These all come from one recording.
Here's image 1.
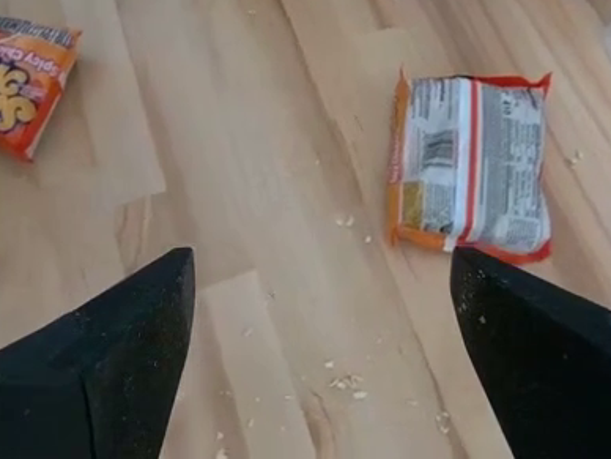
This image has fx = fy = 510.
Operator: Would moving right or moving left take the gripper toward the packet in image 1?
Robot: right
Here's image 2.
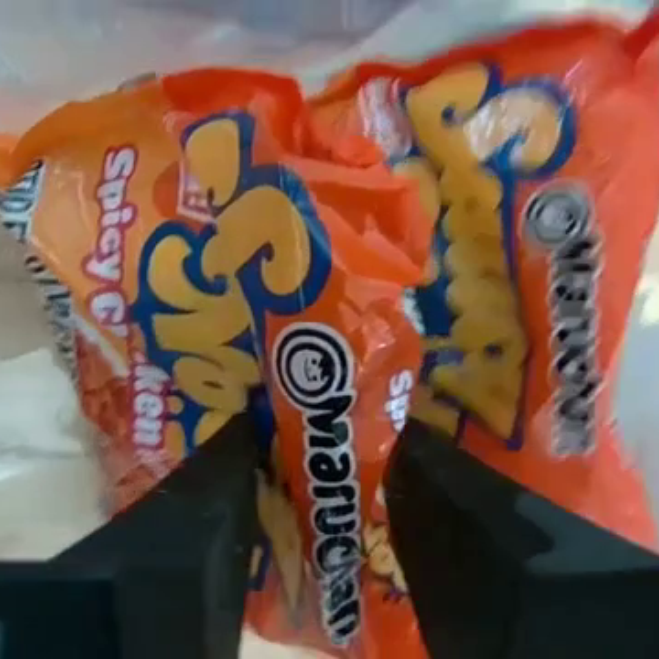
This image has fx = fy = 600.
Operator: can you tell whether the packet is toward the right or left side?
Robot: left
